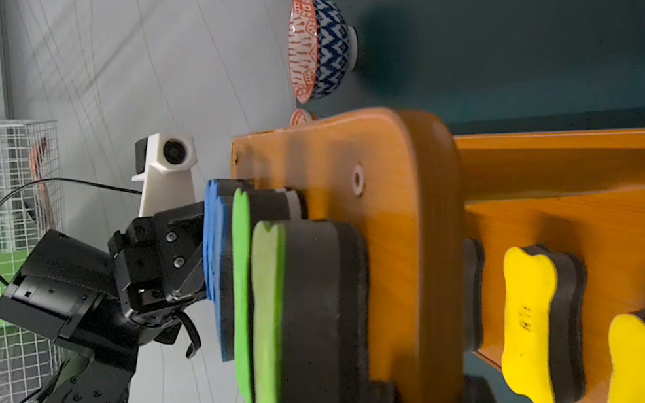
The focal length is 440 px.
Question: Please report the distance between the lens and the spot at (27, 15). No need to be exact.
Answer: roughly 68 centimeters

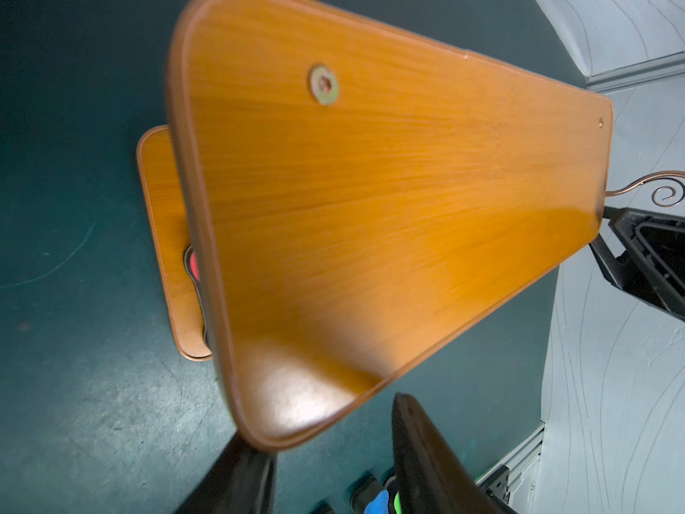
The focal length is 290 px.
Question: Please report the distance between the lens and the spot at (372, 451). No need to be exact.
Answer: roughly 32 centimeters

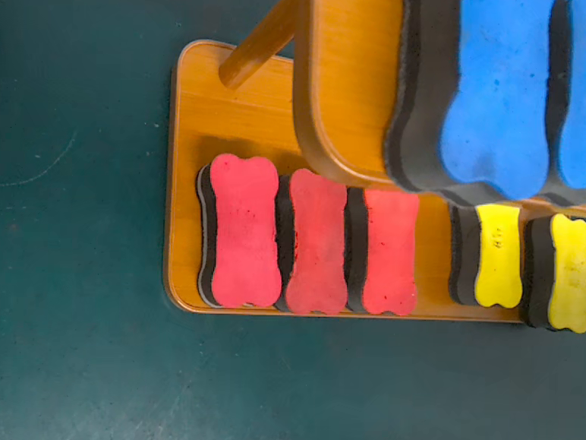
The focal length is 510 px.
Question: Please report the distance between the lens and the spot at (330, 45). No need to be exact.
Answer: roughly 15 centimeters

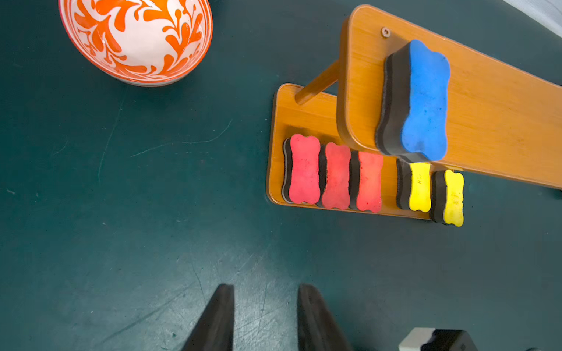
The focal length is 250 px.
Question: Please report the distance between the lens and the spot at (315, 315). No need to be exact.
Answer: roughly 8 centimeters

